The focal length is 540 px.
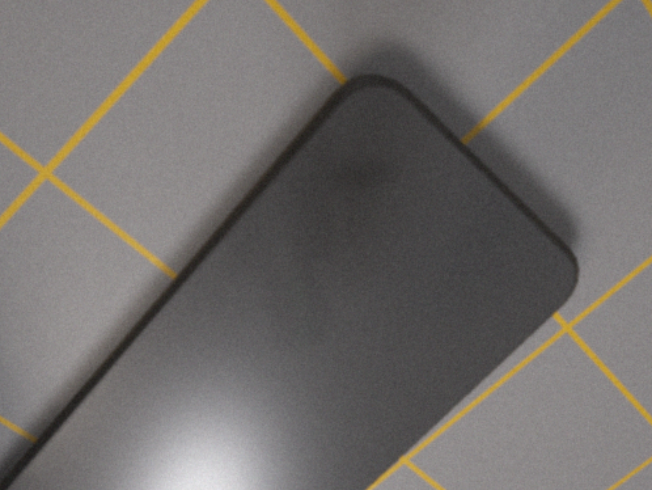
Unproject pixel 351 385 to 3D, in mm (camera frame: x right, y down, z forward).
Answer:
(6, 34, 131)

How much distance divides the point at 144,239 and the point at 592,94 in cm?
10.5

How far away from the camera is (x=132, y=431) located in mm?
131

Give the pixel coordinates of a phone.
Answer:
(292, 346)

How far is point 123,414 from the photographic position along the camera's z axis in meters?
0.129

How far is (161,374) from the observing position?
0.126m

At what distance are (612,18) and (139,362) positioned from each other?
0.128 m

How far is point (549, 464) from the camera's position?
0.512ft

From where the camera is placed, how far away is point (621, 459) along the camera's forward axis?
0.517 feet

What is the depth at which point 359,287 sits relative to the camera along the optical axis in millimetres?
122

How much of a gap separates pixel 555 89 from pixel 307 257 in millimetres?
66

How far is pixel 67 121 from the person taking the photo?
11.3 centimetres

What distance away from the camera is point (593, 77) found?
0.117 m

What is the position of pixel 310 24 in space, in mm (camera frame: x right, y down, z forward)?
(-3, -44, 109)
